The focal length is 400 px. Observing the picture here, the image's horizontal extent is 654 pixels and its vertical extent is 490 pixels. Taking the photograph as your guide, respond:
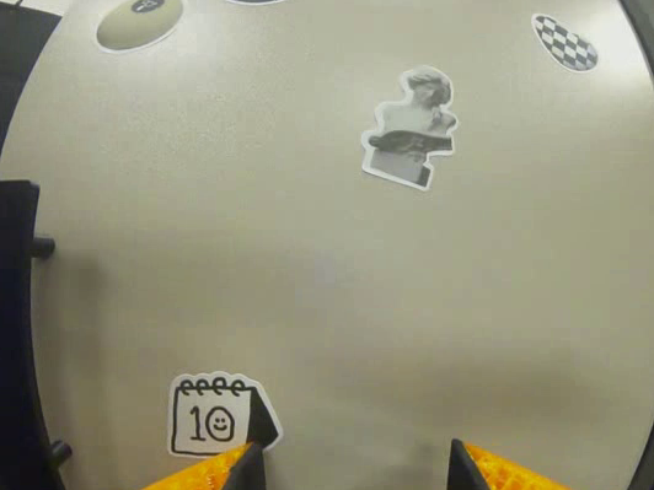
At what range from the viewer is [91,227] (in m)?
0.134

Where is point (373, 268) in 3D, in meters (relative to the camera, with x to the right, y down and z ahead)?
(0.017, 0.010, 0.145)

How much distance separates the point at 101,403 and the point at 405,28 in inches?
9.01

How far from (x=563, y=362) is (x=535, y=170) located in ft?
0.335

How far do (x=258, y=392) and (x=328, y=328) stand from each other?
1.50 inches

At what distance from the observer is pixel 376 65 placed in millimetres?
155

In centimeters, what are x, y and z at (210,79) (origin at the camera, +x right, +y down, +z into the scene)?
(-4.9, -7.9, 14.6)

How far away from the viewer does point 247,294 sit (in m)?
0.139

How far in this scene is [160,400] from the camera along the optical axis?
0.426ft

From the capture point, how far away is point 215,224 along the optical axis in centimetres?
14.0

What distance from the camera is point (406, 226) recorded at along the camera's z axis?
148mm

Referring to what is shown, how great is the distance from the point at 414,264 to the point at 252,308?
0.064 m

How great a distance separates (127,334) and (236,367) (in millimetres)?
45

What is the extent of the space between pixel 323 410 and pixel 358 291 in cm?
5.4

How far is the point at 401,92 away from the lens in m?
0.155

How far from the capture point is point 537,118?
0.162 metres

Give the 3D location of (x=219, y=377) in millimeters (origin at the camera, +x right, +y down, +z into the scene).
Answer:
(-41, 55, 134)

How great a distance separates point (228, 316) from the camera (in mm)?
137
